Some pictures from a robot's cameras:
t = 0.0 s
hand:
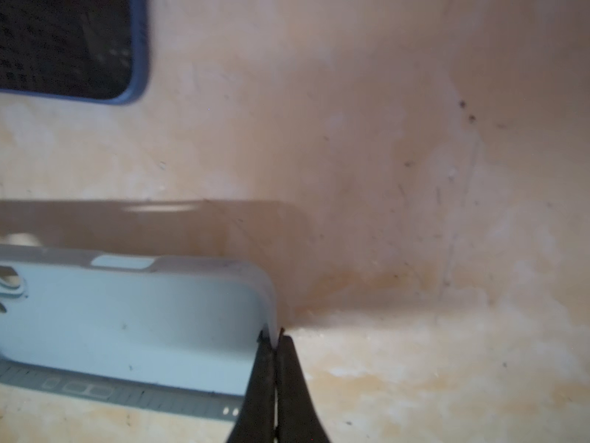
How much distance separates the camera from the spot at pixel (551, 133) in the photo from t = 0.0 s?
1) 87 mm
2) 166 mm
1)
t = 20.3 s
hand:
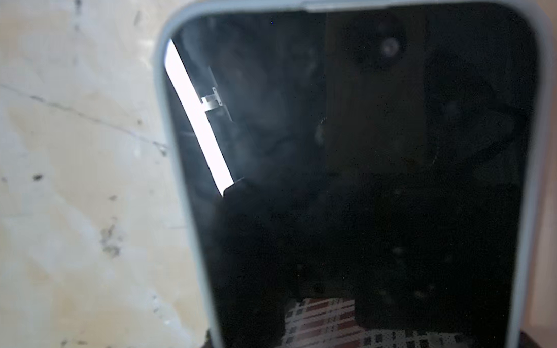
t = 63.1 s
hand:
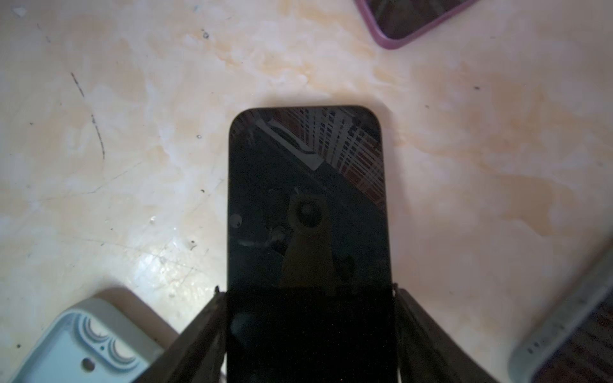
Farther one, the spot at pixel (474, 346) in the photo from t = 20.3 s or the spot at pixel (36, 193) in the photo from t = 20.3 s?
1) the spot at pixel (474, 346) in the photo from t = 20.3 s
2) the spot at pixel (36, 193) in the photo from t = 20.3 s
2)
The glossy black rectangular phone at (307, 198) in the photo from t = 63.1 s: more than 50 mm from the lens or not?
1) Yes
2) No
1)
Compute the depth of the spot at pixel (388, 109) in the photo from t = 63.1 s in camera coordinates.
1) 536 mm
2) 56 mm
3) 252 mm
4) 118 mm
4)
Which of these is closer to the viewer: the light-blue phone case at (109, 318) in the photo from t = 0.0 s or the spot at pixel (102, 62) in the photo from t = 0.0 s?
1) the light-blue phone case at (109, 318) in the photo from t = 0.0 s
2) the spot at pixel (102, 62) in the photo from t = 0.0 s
2)
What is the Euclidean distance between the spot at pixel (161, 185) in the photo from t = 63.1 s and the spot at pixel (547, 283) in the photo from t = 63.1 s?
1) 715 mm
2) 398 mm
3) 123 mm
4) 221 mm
4)
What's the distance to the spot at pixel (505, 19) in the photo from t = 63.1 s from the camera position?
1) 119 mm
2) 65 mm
1)
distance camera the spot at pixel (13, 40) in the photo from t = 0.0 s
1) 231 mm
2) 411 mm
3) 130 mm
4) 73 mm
4)
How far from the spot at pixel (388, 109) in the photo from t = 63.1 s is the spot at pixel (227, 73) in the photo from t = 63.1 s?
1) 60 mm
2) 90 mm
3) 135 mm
2)
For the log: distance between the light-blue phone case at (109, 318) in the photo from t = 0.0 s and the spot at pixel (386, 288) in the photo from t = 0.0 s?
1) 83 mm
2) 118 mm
2)
